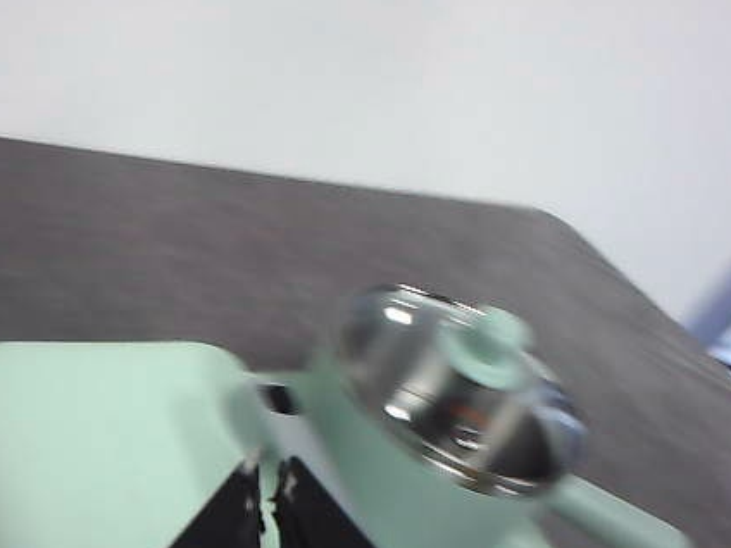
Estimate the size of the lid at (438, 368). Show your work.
Real size ≈ 14.9 cm
Opposite edges: (345, 309), (576, 456)
Size in the image = √((576 - 345)² + (456 - 309)²) = 274 px
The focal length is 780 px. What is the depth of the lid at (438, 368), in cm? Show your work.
Depth = focal length × real size / size in the image = 780 × 14.9 / 274 = 42.4 cm
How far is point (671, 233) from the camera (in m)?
1.39
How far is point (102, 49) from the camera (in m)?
0.73
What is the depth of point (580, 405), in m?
0.77
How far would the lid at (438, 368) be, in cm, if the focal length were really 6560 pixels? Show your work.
Depth = focal length × real size / size in the image = 6560 × 14.9 / 274 = 356.7 cm
